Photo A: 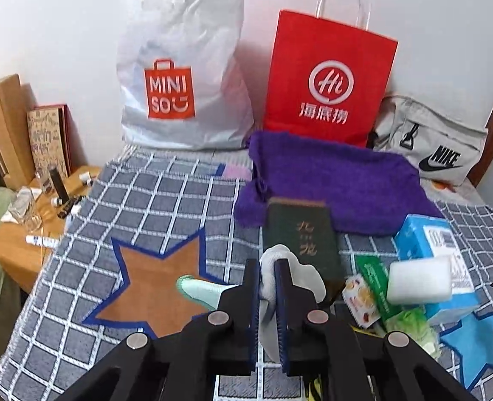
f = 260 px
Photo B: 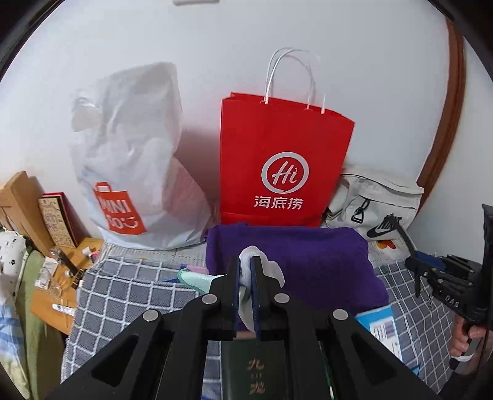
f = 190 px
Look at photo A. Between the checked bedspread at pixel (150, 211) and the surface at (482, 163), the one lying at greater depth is the surface at (482, 163).
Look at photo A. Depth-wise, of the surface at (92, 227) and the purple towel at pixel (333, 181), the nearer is the surface at (92, 227).
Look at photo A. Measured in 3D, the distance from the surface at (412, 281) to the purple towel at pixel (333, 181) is 10.0 in.
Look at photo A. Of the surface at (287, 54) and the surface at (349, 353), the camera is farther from the surface at (287, 54).
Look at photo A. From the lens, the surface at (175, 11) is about 11.6 in away.
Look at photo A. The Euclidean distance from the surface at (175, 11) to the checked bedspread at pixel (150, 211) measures 11.6 in.
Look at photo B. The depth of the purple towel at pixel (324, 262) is 14.8 in.
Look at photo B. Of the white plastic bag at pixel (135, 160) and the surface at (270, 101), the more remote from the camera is the surface at (270, 101).
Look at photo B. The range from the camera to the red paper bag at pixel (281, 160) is 12.0 in.
